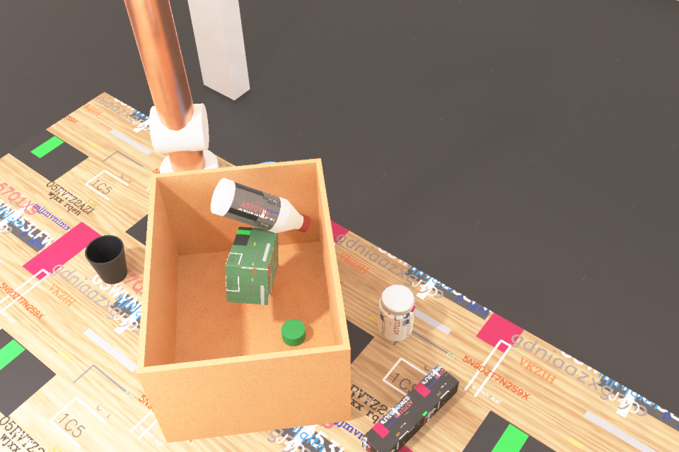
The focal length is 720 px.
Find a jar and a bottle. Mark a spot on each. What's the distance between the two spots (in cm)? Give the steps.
Jar: pixel (396, 313), depth ≈ 121.8 cm
Bottle: pixel (256, 207), depth ≈ 119.3 cm
Offset across the image ≈ 29.4 cm
Depth offset = 121.8 - 119.3 = 2.5 cm
Distance = √(offset across the image² + depth offset²) = √(29.4² + 2.5²) = 29.5 cm
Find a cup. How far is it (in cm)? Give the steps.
Location: (105, 253)
Edge pixels: (96, 238), (124, 277)
Span in pixels = √((124 - 96)² + (277 - 238)²) = 48 px
Real span ≈ 9.2 cm
Depth = focal length · real span / span in pixels = 720 · 9.2 / 48 = 138.0 cm
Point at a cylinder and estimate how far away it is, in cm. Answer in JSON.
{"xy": [293, 332], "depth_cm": 126.9}
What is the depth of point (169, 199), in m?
1.30
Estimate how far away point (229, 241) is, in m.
1.41
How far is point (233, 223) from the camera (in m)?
1.37
